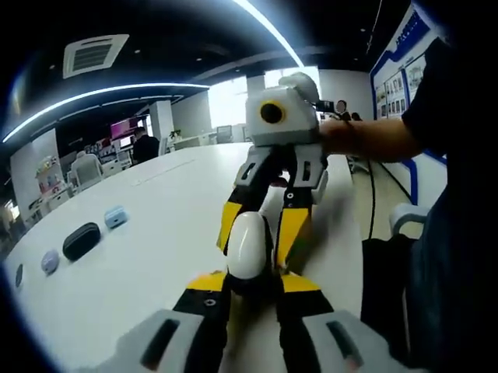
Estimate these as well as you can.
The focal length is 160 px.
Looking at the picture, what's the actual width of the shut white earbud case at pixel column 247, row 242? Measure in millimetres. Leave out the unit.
24
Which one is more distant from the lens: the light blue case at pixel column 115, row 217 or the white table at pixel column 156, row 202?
white table
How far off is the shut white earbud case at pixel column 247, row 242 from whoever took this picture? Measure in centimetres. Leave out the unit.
9.8
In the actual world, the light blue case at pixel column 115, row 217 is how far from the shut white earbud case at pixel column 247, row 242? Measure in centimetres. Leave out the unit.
26.1
